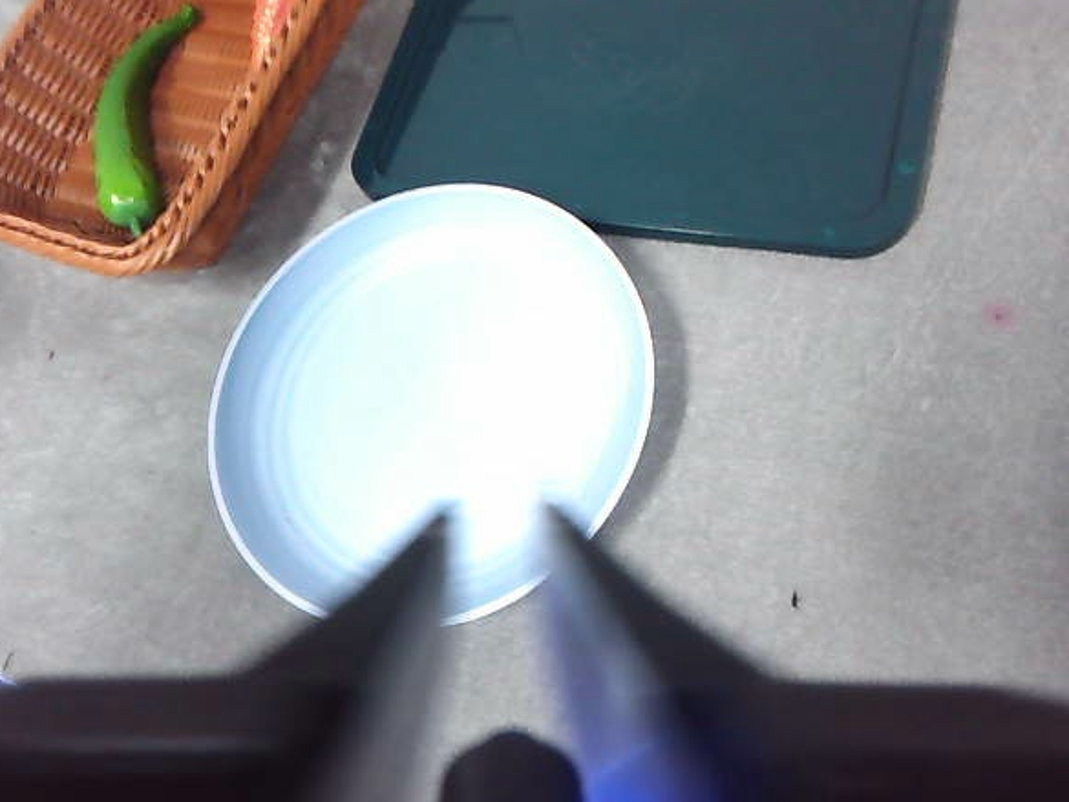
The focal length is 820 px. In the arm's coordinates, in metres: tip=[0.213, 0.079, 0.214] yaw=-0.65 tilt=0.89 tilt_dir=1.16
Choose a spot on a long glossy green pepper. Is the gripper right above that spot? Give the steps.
Long glossy green pepper: at (125, 154)
Where the gripper would land: (647, 698)
Error right in the image ~ -0.246 m
Error up in the image ~ 0.262 m
Image right, in the arm's axes = (cos(yaw), sin(yaw)) = (cos(-0.65), sin(-0.65)) = (0.796, -0.605)
Image up, in the arm's axes = (-sin(yaw), cos(yaw)) = (0.605, 0.796)
Move = error right * image right + error up * image up = -0.246 * (0.796, -0.605) + 0.262 * (0.605, 0.796) = (-0.037, 0.357) m
Target = tip + move = (0.213, 0.079) + (-0.037, 0.357) = (0.176, 0.436) m
Distance to move = sqrt((-0.037)**2 + 0.357**2) = 0.359 m
Lined up (within 0.02 m)? 0.359 >= 0.02, so no
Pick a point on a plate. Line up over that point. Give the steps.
Plate: at (444, 355)
Where the gripper would land: (647, 698)
Error right in the image ~ -0.081 m
Error up in the image ~ 0.146 m
Image right, in the arm's axes = (cos(yaw), sin(yaw)) = (cos(-0.65), sin(-0.65)) = (0.796, -0.605)
Image up, in the arm's axes = (-sin(yaw), cos(yaw)) = (0.605, 0.796)
Move = error right * image right + error up * image up = -0.081 * (0.796, -0.605) + 0.146 * (0.605, 0.796) = (0.024, 0.165) m
Target = tip + move = (0.213, 0.079) + (0.024, 0.165) = (0.237, 0.244) m
Distance to move = sqrt(0.024**2 + 0.165**2) = 0.167 m
Already lined up (within 0.02 m)? 0.167 >= 0.02, so no
